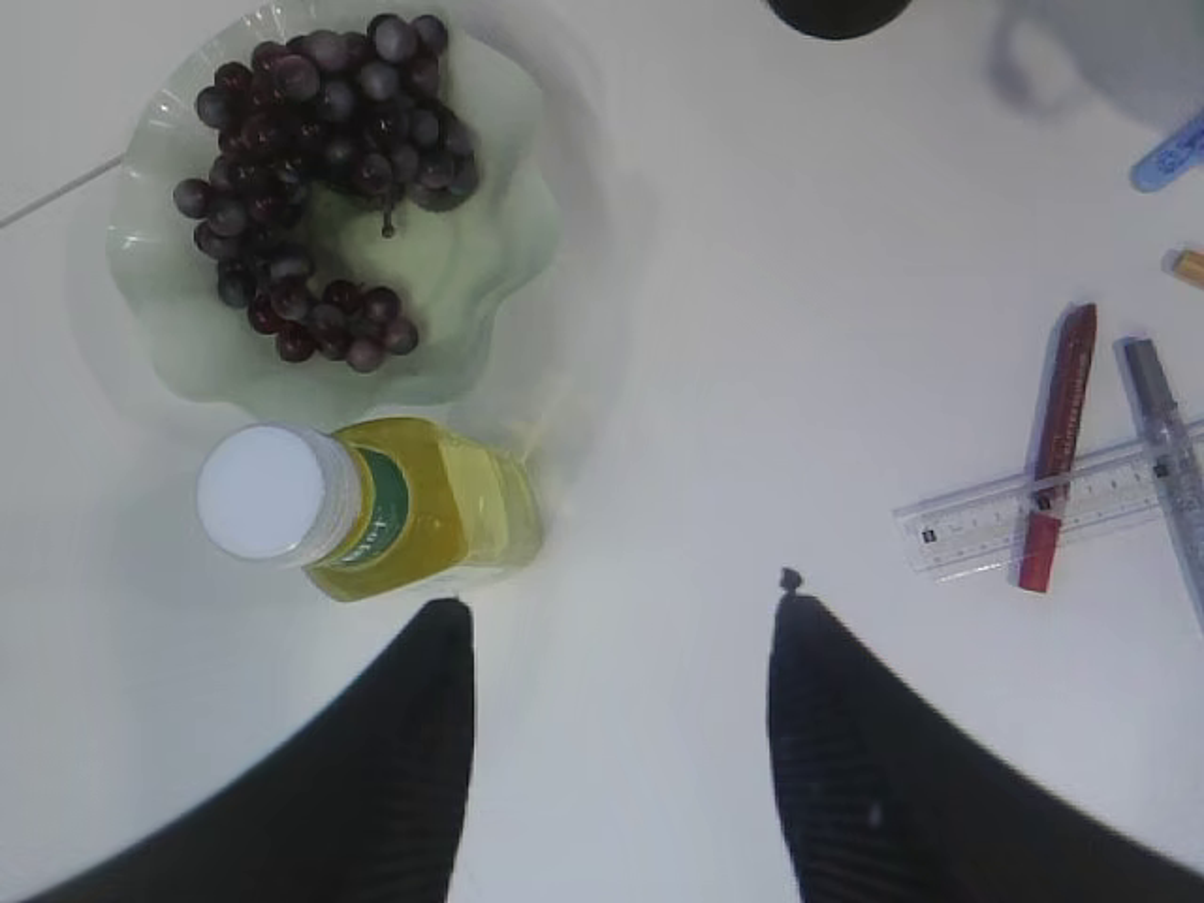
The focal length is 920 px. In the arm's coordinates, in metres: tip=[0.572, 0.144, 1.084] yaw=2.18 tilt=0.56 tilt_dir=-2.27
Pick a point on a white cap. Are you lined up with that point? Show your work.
White cap: pixel (348, 520)
Where the gripper would land: (718, 604)
Offset right in the picture ≈ -0.100 m
Offset up in the picture ≈ 0.027 m
Picture right, in the arm's axes = (cos(yaw), sin(yaw)) = (cos(2.18), sin(2.18)) = (-0.572, 0.820)
Picture up, in the arm's axes = (-sin(yaw), cos(yaw)) = (-0.820, -0.572)
Move = offset right · picture right + offset up · picture up = -0.100 · (-0.572, 0.820) + 0.027 · (-0.820, -0.572) = (0.035, -0.097) m
Target = tip + move = (0.572, 0.144) + (0.035, -0.097) = (0.607, 0.047) m
Length of the move = √(0.035² + (-0.097)²) = 0.103 m
Lined up (within 0.02 m)? 0.103 ≥ 0.02, so no
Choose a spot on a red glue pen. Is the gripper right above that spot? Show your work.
Red glue pen: pixel (1054, 443)
Where the gripper would land: (718, 604)
Offset right in the picture ≈ 0.148 m
Offset up in the picture ≈ 0.074 m
Picture right, in the arm's axes = (cos(yaw), sin(yaw)) = (cos(2.18), sin(2.18)) = (-0.572, 0.820)
Picture up, in the arm's axes = (-sin(yaw), cos(yaw)) = (-0.820, -0.572)
Move = offset right · picture right + offset up · picture up = 0.148 · (-0.572, 0.820) + 0.074 · (-0.820, -0.572) = (-0.145, 0.079) m
Target = tip + move = (0.572, 0.144) + (-0.145, 0.079) = (0.427, 0.223) m
Length of the move = √((-0.145)² + 0.079²) = 0.165 m
Lined up (within 0.02 m)? 0.165 ≥ 0.02, so no
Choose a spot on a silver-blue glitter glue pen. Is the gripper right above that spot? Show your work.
Silver-blue glitter glue pen: pixel (1167, 443)
Where the gripper would land: (718, 604)
Offset right in the picture ≈ 0.194 m
Offset up in the picture ≈ 0.073 m
Picture right, in the arm's axes = (cos(yaw), sin(yaw)) = (cos(2.18), sin(2.18)) = (-0.572, 0.820)
Picture up, in the arm's axes = (-sin(yaw), cos(yaw)) = (-0.820, -0.572)
Move = offset right · picture right + offset up · picture up = 0.194 · (-0.572, 0.820) + 0.073 · (-0.820, -0.572) = (-0.171, 0.117) m
Target = tip + move = (0.572, 0.144) + (-0.171, 0.117) = (0.401, 0.261) m
Length of the move = √((-0.171)² + 0.117²) = 0.207 m
Lined up (within 0.02 m)? 0.207 ≥ 0.02, so no
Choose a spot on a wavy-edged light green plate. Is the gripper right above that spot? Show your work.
Wavy-edged light green plate: pixel (527, 226)
Where the gripper would land: (718, 604)
Offset right in the picture ≈ -0.087 m
Offset up in the picture ≈ 0.174 m
Picture right, in the arm's axes = (cos(yaw), sin(yaw)) = (cos(2.18), sin(2.18)) = (-0.572, 0.820)
Picture up, in the arm's axes = (-sin(yaw), cos(yaw)) = (-0.820, -0.572)
Move = offset right · picture right + offset up · picture up = -0.087 · (-0.572, 0.820) + 0.174 · (-0.820, -0.572) = (-0.093, -0.171) m
Target = tip + move = (0.572, 0.144) + (-0.093, -0.171) = (0.479, -0.027) m
Length of the move = √((-0.093)² + (-0.171)²) = 0.195 m
Lined up (within 0.02 m)? 0.195 ≥ 0.02, so no
